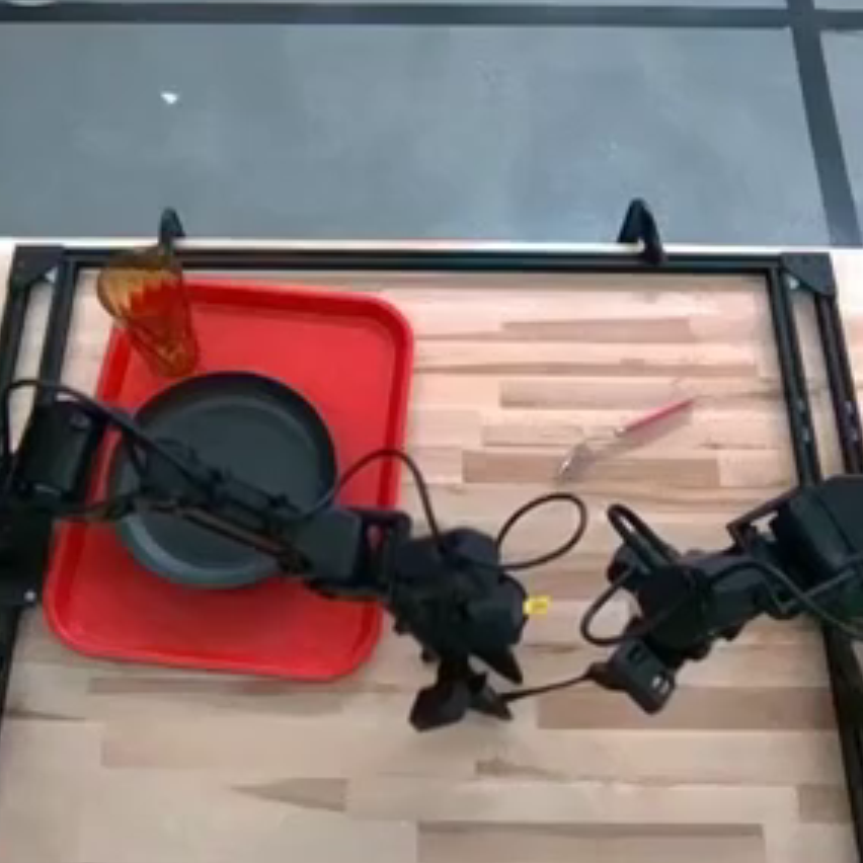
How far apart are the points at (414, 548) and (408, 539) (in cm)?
3.0
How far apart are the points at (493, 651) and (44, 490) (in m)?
0.466
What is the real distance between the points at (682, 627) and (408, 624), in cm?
26.8
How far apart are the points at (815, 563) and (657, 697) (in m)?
0.166
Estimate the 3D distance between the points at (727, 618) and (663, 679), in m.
0.102
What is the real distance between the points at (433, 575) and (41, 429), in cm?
33.4
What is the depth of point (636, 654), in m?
0.781
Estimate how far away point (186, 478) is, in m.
0.726
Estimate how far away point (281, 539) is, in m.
0.790
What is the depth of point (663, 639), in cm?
81.4
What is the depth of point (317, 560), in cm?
81.1
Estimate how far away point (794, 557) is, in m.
0.718
